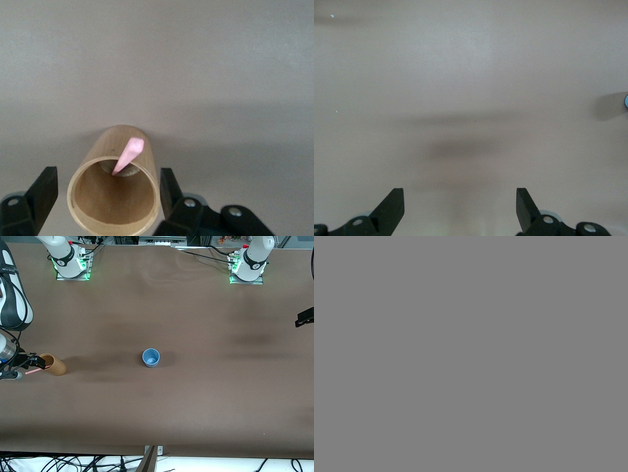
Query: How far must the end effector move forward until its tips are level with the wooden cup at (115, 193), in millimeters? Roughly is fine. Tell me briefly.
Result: It's 107 millimetres.
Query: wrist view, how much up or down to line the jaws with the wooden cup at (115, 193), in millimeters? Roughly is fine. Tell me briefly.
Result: Target offset 74 millimetres down.
